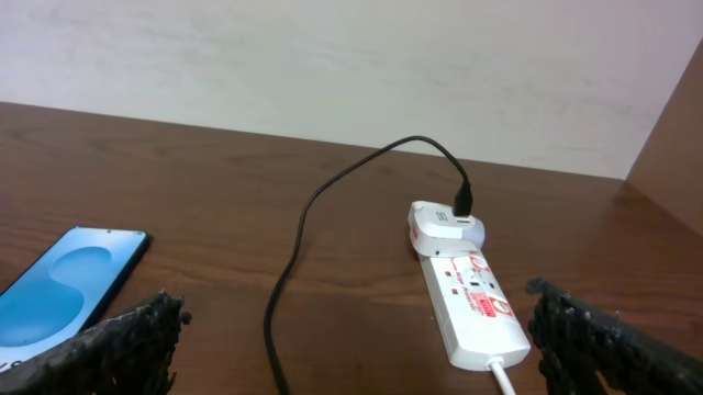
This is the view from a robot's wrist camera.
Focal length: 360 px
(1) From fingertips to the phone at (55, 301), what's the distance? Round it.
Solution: Around 28cm
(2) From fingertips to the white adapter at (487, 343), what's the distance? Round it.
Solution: Around 20cm
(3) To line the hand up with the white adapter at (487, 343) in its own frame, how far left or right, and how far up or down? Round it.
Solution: Right 10cm / down 13cm
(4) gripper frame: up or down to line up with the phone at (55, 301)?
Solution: Down
